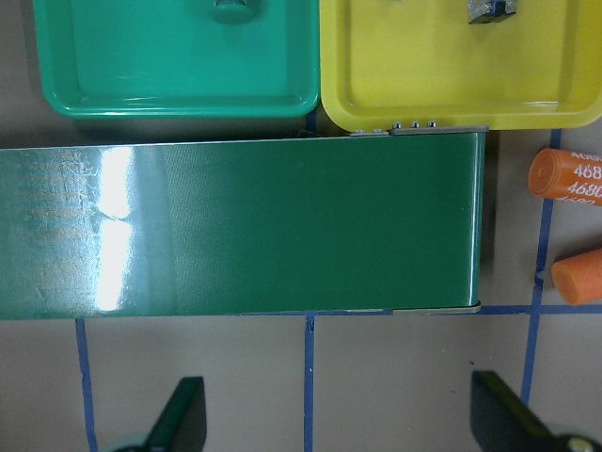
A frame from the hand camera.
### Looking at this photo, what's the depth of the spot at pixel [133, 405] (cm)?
48.6 cm

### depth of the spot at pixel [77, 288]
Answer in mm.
383 mm

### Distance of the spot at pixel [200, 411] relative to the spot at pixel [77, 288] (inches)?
11.6 in

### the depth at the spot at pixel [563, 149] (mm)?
427 mm

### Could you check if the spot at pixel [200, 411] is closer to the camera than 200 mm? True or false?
True

